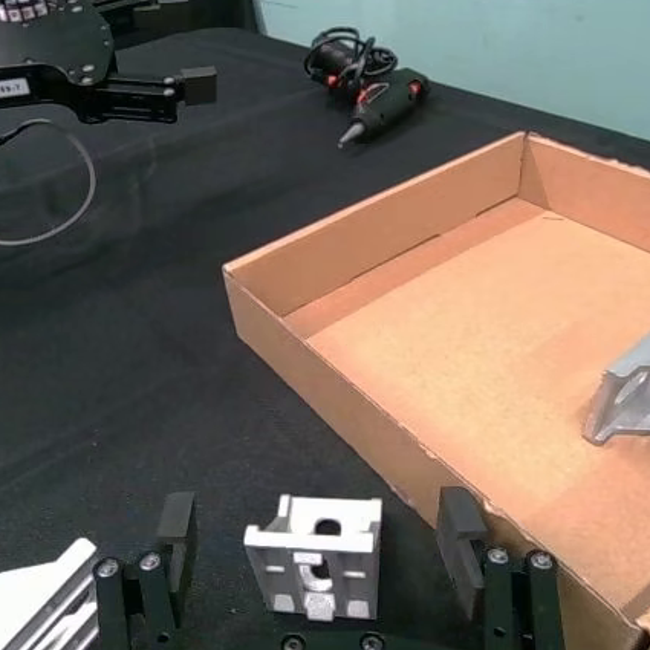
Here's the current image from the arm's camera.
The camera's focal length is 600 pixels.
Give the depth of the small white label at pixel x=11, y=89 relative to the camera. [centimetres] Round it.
32 cm
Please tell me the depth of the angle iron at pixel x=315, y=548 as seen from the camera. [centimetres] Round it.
16 cm
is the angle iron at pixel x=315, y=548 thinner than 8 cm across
yes
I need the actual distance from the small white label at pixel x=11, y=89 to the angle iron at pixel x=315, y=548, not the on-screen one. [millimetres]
284 mm
